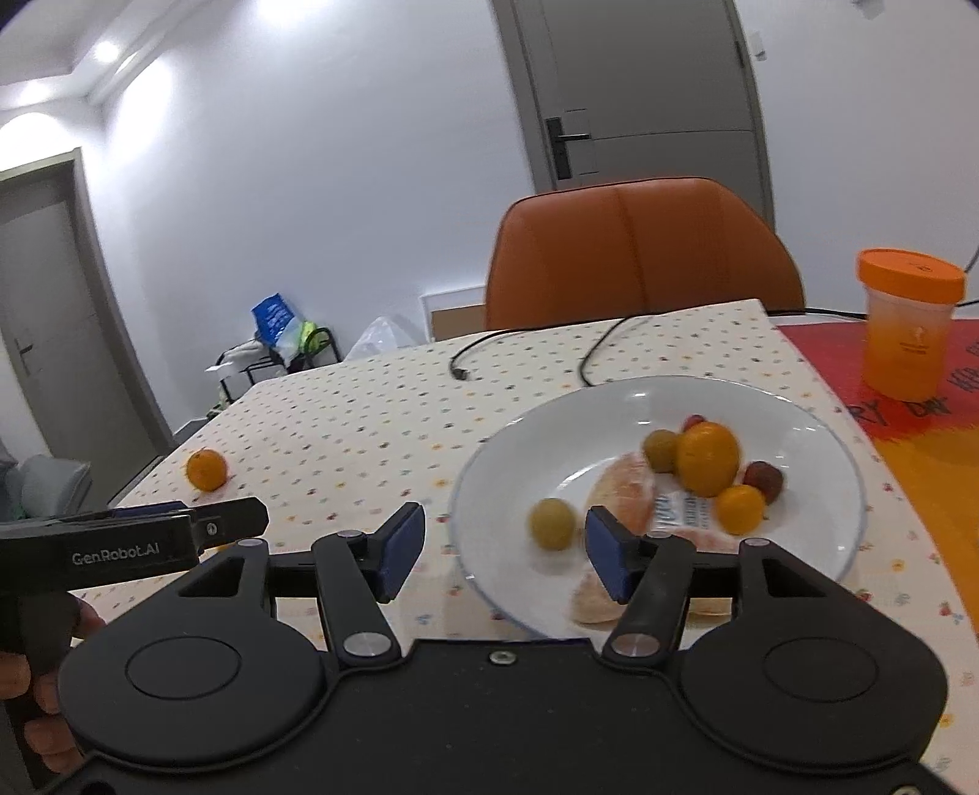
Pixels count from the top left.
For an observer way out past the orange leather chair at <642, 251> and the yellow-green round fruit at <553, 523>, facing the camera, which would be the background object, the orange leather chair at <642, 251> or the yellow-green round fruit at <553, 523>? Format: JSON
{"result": "the yellow-green round fruit"}
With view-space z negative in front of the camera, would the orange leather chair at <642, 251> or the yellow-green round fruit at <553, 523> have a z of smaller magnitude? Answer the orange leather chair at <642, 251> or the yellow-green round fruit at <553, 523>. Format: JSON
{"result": "the yellow-green round fruit"}
